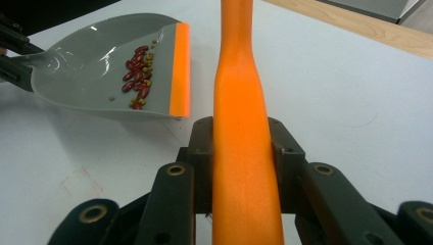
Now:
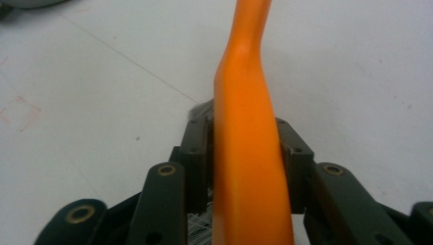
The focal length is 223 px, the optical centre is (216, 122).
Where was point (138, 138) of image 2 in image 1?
out of view
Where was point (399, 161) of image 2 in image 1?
out of view
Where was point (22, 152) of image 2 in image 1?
hidden
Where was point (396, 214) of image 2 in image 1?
on the gripper
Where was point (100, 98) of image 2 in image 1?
hidden
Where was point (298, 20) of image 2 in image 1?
[355, 160]
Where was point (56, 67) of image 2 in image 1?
[121, 145]
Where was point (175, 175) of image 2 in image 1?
on the gripper
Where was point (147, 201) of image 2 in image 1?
on the gripper
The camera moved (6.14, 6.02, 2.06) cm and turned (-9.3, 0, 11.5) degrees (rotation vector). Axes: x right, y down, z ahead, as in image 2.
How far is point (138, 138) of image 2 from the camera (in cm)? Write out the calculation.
Same point in image 1: out of view, so can't triangulate
Depth by eye ≈ 16.3 cm
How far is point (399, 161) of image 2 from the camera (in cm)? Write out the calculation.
Same point in image 1: out of view, so can't triangulate
Depth by eye ≈ 12.1 cm
